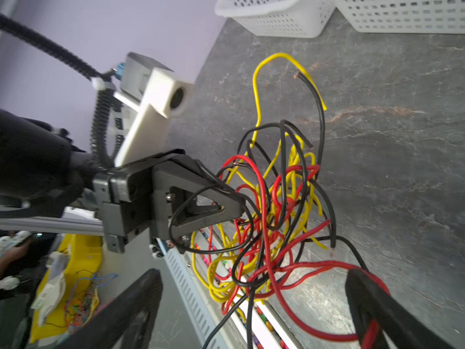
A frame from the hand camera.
Prompt: Compute the left/right, up/down and forward/back components of the move to the back-edge white basket located at (290, 18), in the hand frame.
Response: 65 millimeters to the right, 148 millimeters up, 333 millimeters forward.

